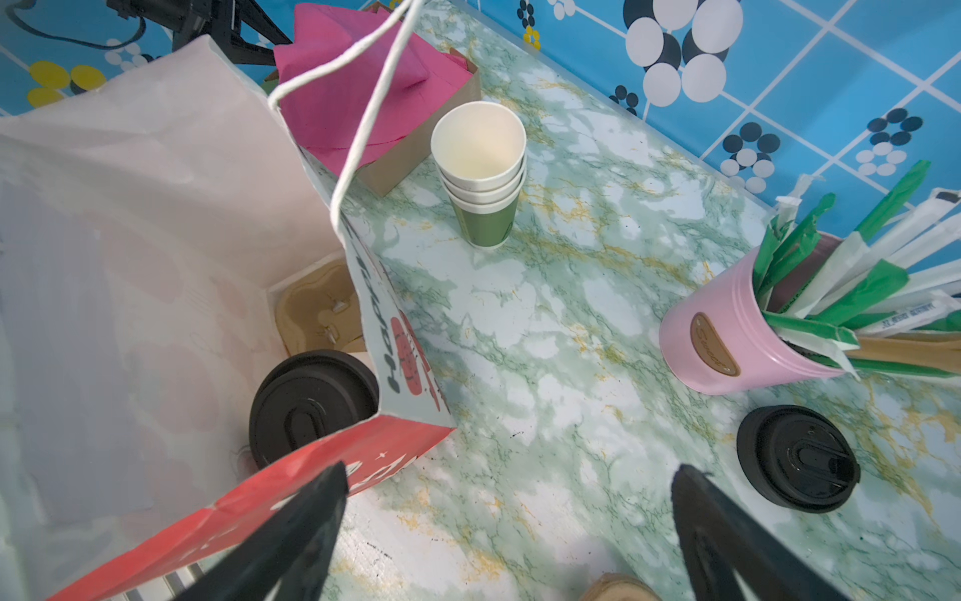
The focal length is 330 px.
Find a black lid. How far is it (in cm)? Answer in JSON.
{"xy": [796, 456], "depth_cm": 31.4}
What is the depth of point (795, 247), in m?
0.210
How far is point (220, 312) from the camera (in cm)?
25.6
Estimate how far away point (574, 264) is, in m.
0.425
